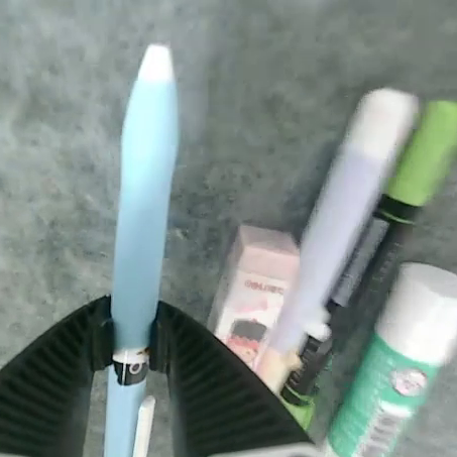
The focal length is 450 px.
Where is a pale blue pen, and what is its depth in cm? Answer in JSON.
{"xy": [142, 182], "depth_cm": 10.2}
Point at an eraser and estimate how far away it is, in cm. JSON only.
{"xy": [255, 288], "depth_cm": 12.7}
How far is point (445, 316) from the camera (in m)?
0.12
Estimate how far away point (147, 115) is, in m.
0.10
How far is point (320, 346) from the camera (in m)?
0.14
